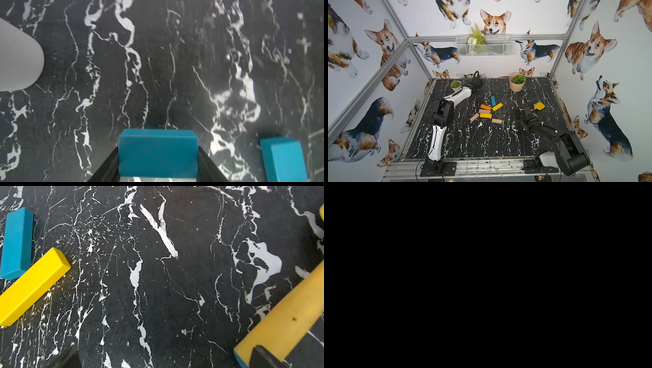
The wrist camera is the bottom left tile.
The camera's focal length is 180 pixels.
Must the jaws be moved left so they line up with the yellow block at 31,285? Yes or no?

yes

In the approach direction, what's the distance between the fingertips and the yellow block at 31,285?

approx. 9.5 cm

